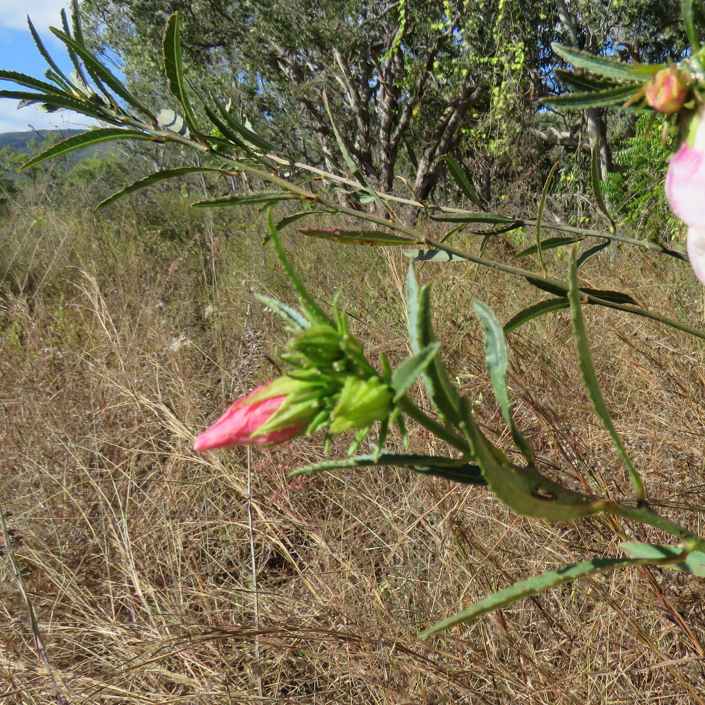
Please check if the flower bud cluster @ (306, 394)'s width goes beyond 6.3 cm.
No

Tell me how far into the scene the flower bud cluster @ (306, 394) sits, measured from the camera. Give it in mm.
199 mm or so.

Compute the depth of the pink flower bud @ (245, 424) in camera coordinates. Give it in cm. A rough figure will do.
Close to 20 cm.

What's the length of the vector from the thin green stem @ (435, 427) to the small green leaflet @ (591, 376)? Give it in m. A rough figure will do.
About 0.05 m, straight-line.

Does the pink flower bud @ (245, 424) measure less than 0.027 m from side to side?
Yes

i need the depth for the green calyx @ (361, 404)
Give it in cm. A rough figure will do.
About 19 cm.

